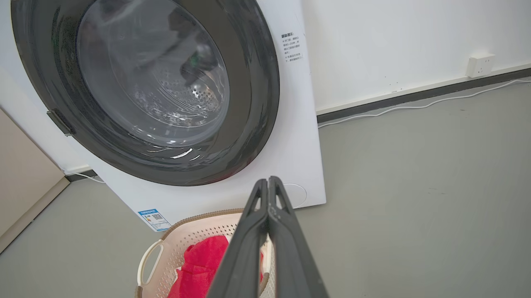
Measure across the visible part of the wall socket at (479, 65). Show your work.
Actual span: about 11.9 cm
Opposite edges: (477, 77), (482, 53)
Apparent span = sqrt((482 - 477)^2 + (77 - 53)^2) = 25 px
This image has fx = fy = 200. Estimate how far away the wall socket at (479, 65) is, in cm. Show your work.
Distance from the camera = focal length * actual span / apparent span = 200 * 11.9 / 25 = 95.2 cm
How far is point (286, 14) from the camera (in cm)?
36.3
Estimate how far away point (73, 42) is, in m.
0.387
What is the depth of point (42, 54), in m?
0.384
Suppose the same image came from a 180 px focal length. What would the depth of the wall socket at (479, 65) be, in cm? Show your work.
Distance from the camera = focal length * actual span / apparent span = 180 * 11.9 / 25 = 85.7 cm
